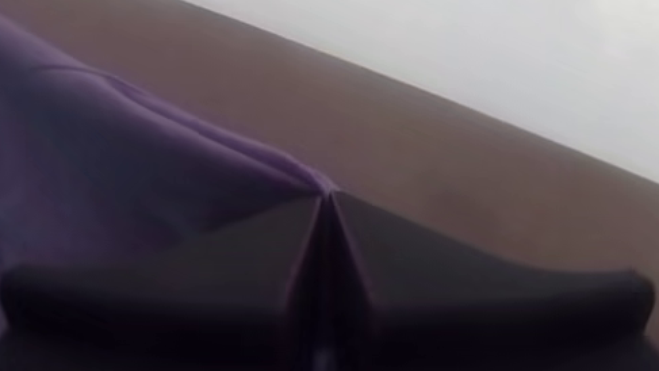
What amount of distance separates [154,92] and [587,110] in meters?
0.292

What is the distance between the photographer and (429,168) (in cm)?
16.7

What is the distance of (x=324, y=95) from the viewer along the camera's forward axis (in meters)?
0.182

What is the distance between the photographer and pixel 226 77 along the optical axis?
0.191 metres

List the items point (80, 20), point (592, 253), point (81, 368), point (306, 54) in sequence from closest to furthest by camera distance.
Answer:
point (81, 368) → point (592, 253) → point (306, 54) → point (80, 20)

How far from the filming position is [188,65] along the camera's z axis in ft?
0.640

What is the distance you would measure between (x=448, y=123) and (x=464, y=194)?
0.093 feet

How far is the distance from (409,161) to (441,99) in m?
0.029

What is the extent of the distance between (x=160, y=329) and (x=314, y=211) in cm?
5.0

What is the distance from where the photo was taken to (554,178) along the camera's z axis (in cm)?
15.9

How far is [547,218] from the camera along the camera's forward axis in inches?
6.10

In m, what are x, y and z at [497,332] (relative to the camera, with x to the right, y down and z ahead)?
(0.015, 0.014, 0.040)

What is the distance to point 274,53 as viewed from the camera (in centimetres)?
19.1

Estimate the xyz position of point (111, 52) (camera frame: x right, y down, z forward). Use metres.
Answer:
(-0.108, -0.061, 0.204)

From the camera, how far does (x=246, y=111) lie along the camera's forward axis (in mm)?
184

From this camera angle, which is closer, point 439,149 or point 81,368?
point 81,368

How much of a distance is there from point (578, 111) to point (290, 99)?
0.238 m

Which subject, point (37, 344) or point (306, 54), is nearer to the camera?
point (37, 344)

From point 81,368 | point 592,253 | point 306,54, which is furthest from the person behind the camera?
point 306,54

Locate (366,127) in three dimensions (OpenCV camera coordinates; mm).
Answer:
(14, -22, 175)

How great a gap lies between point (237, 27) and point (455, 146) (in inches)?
4.31

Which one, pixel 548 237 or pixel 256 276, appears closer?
pixel 256 276

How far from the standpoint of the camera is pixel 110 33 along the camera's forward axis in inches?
8.22
